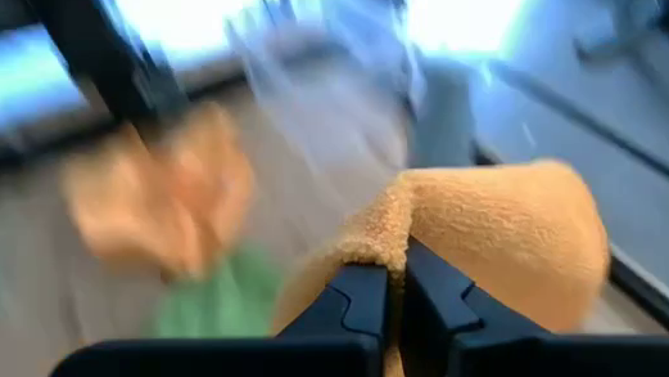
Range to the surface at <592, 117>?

It's roughly 76.9 in from the lens.

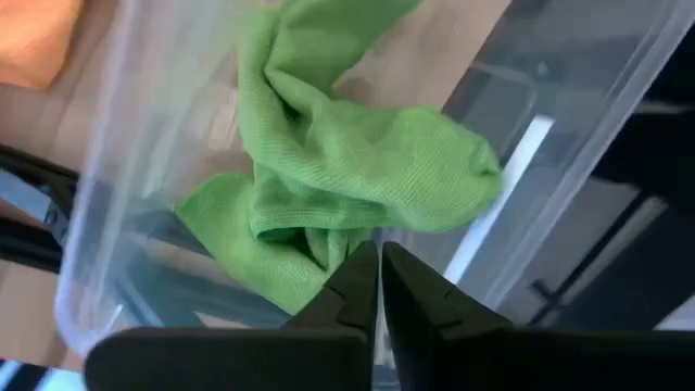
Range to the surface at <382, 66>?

It's roughly 10.7 in from the lens.

